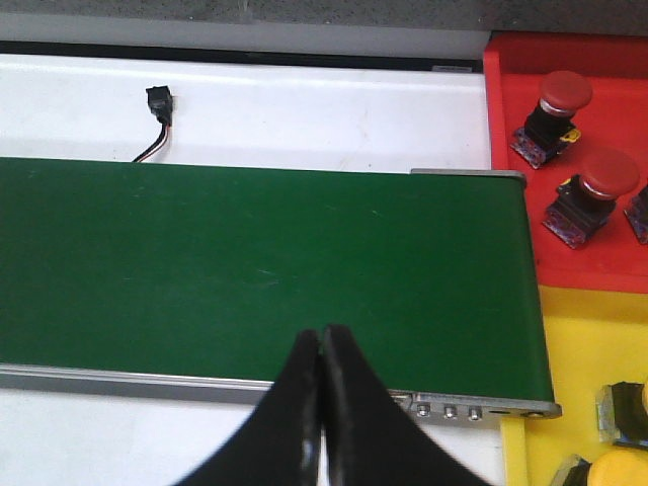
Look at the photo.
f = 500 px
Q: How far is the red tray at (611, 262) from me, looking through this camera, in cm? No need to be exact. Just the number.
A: 38
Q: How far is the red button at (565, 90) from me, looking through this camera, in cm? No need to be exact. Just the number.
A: 36
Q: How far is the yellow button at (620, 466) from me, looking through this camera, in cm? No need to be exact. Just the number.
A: 25
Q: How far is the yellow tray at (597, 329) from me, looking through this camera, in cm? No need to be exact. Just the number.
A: 35
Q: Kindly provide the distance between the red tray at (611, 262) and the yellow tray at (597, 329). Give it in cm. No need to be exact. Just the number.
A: 6
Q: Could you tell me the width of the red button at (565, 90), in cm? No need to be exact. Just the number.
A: 4
